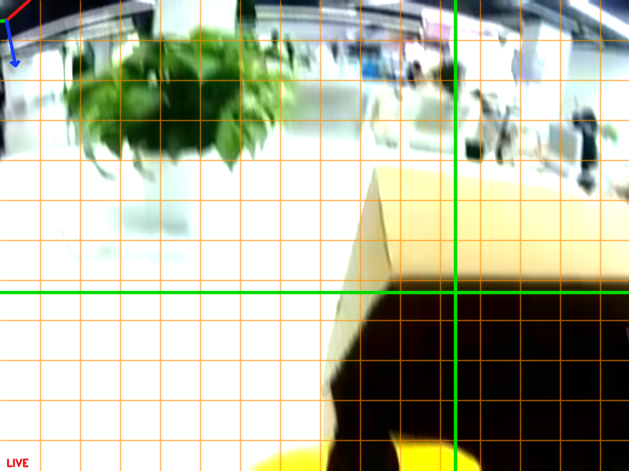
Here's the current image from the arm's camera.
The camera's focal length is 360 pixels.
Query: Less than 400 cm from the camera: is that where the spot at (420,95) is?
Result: yes
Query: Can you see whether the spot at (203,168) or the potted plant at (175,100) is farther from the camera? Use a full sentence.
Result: Looking at the spot at (203,168) and the potted plant at (175,100), the one further back is the spot at (203,168).
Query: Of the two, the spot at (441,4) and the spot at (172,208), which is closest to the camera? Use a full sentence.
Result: Between the spot at (441,4) and the spot at (172,208), the one more in the foreground is the spot at (172,208).
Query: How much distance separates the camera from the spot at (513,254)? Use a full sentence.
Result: The z-distance from the camera to the spot at (513,254) is 8 cm.
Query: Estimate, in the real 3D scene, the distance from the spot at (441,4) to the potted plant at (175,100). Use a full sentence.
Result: The Euclidean distance from the spot at (441,4) to the potted plant at (175,100) measures 681 cm.
